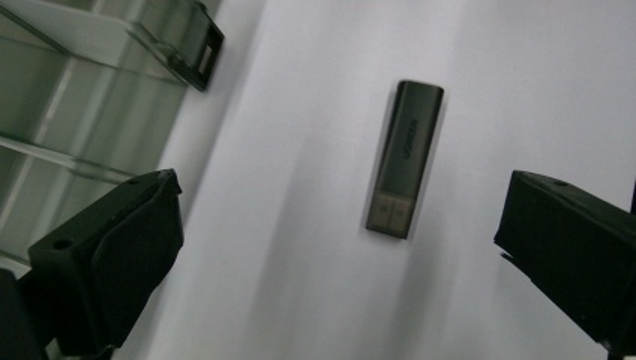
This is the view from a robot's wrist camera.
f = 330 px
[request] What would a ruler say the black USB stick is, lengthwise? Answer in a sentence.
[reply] It comes to about 6.0 cm.
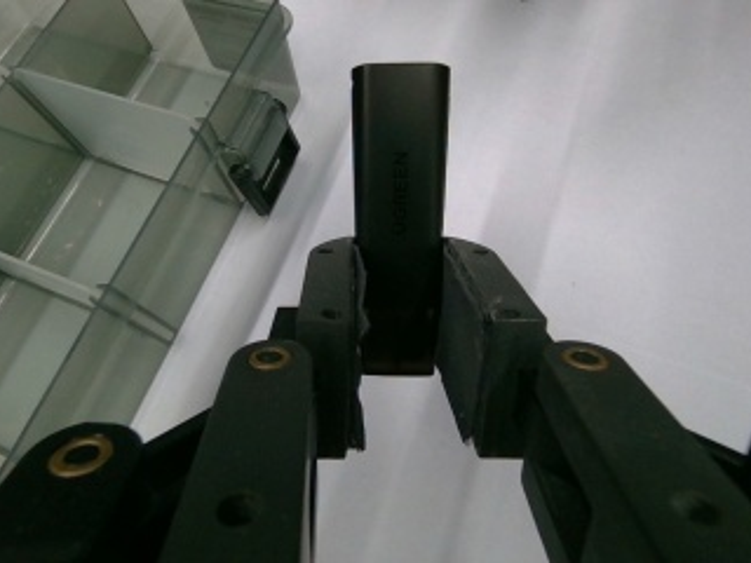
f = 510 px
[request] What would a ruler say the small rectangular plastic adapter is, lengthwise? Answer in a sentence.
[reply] It comes to about 5.5 cm.
